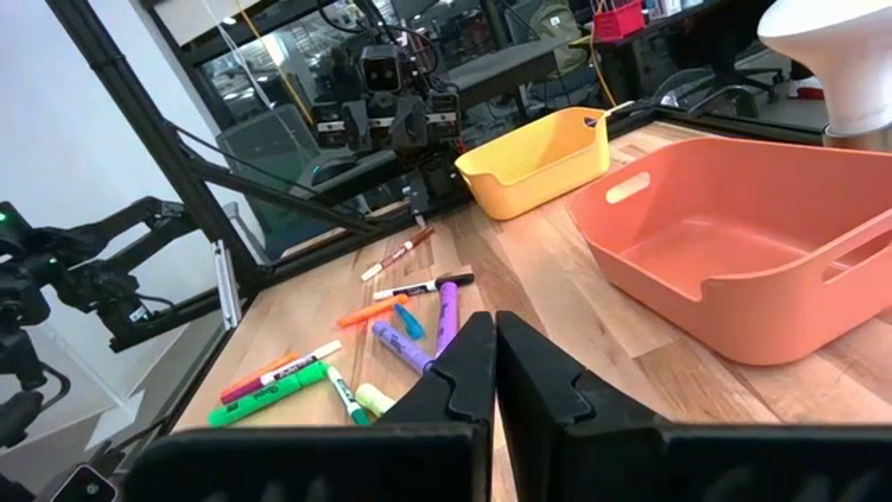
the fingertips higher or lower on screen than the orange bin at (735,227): lower
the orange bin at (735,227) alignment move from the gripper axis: right: 22.9 cm, down: 6.1 cm
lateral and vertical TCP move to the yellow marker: left: 7.7 cm, down: 18.3 cm
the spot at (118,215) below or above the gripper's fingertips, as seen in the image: above
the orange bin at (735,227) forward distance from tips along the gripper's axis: 27.3 cm
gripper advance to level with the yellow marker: 20.2 cm
